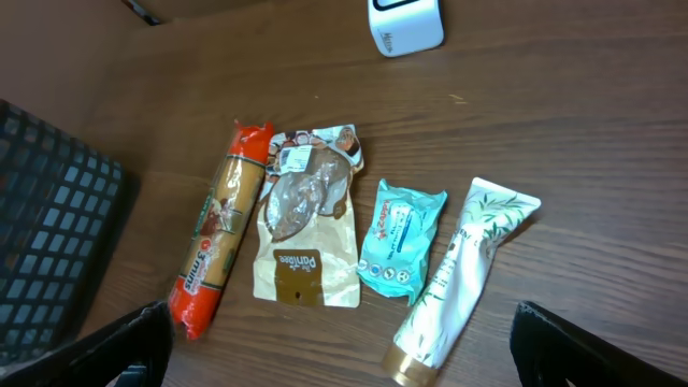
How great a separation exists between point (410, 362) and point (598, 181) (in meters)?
0.244

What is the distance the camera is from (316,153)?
0.453 m

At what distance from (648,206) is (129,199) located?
751 mm

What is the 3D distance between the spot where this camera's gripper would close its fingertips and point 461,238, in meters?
0.251

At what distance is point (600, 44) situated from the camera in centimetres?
37.0

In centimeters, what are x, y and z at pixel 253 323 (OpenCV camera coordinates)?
(-11.2, 16.7, 44.4)

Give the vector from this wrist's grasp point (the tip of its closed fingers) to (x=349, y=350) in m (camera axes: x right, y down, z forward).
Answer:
(0.010, 0.138, 0.282)

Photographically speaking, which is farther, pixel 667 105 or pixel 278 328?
pixel 278 328

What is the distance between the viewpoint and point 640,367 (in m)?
0.061

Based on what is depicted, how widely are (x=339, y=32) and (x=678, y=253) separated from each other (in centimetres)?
50.0

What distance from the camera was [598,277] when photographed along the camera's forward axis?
302 millimetres

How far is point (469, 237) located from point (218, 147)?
443mm

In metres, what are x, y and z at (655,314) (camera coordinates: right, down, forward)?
(0.252, 0.098, 0.277)

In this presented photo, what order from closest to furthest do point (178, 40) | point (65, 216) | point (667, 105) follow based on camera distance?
point (667, 105) → point (65, 216) → point (178, 40)

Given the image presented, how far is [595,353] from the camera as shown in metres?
0.066

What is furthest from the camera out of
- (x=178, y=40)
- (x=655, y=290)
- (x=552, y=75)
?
(x=178, y=40)

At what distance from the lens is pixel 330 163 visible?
0.439 metres

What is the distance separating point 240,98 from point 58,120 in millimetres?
561

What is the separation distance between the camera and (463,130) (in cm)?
40.7

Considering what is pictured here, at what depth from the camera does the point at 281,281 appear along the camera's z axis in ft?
1.409

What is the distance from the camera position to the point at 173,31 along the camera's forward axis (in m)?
0.824

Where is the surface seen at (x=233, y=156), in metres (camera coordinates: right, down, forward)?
(-0.157, -0.052, 0.510)

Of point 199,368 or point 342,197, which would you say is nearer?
point 342,197

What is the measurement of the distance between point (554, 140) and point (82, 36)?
3.445 ft

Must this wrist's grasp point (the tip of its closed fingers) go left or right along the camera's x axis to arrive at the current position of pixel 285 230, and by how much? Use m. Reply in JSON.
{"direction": "left", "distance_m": 0.069}

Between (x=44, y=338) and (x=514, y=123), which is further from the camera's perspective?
(x=44, y=338)

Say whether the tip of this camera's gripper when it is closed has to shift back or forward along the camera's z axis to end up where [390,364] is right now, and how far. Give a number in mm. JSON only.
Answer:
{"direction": "forward", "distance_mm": 222}
